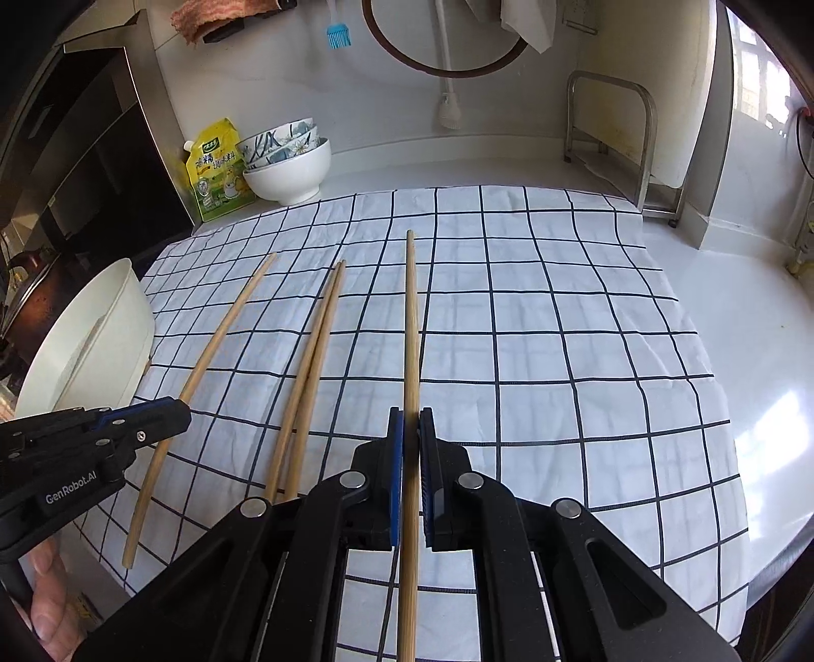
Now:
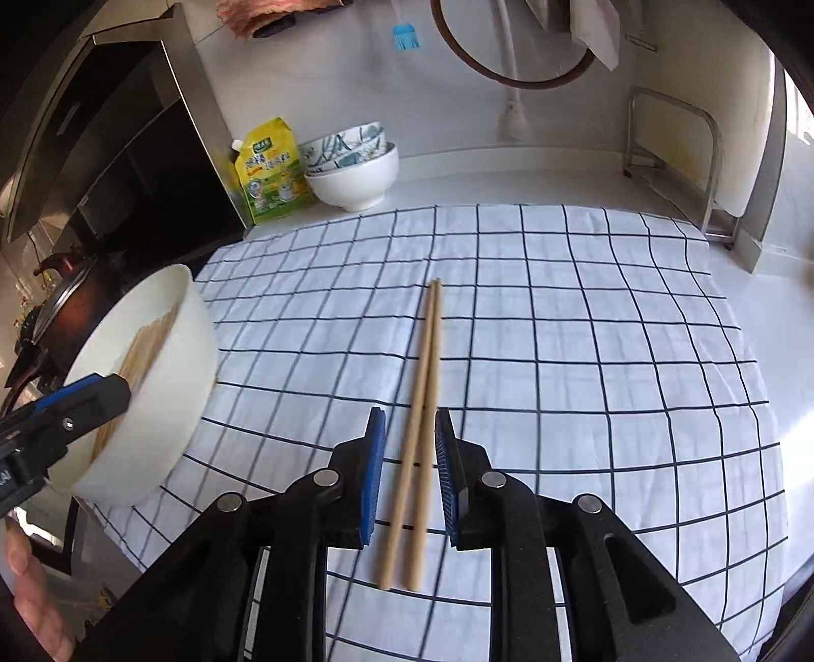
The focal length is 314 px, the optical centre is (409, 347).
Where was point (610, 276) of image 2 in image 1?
[522, 250]
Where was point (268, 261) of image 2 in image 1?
[206, 254]
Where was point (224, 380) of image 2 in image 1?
[156, 362]
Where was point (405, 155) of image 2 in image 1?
[342, 150]
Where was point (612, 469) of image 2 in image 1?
[498, 442]
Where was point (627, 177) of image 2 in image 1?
[567, 163]
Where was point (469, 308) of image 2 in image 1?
[367, 286]
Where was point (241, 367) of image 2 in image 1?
[170, 350]
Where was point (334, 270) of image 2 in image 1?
[258, 259]
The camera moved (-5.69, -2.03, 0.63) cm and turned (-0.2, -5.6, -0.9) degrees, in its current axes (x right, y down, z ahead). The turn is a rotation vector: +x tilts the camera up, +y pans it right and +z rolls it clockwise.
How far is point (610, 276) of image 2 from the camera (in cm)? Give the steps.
Match in image 1: (522, 250)
Lens distortion: too large to triangulate
Depth ≈ 23.6 cm
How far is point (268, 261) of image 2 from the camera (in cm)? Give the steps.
Match in image 1: (206, 254)
Lens distortion: too large to triangulate
Depth ≈ 36.9 cm
